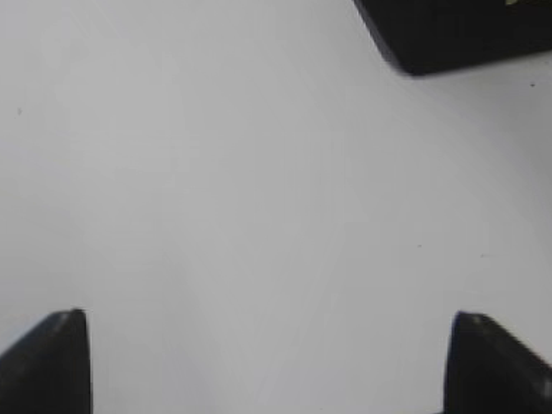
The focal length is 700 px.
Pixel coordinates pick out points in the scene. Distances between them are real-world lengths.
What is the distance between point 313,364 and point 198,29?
23.0 cm

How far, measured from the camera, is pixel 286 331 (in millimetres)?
334

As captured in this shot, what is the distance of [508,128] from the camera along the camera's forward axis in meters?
0.419

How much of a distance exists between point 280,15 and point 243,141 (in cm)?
11.1

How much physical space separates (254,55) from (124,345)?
0.665 ft

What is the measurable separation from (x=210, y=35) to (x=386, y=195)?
15.6 cm

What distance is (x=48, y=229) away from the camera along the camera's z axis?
1.158 feet

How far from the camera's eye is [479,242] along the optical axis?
37.2cm

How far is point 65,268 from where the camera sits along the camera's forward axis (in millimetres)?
342

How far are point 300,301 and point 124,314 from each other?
0.276 feet

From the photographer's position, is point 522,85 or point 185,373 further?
point 522,85

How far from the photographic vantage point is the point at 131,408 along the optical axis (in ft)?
1.007

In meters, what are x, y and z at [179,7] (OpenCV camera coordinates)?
(-0.063, -0.130, 0.454)

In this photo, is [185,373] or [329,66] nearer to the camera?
[185,373]

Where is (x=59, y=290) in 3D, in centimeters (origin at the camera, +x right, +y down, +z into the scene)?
(-10.3, 4.0, 33.5)

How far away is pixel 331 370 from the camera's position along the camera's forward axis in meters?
0.326

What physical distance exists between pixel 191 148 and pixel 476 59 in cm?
18.2

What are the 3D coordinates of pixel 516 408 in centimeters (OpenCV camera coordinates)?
(3.1, 2.6, 9.2)

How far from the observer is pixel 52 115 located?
0.395 meters

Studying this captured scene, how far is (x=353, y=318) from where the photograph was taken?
341 mm
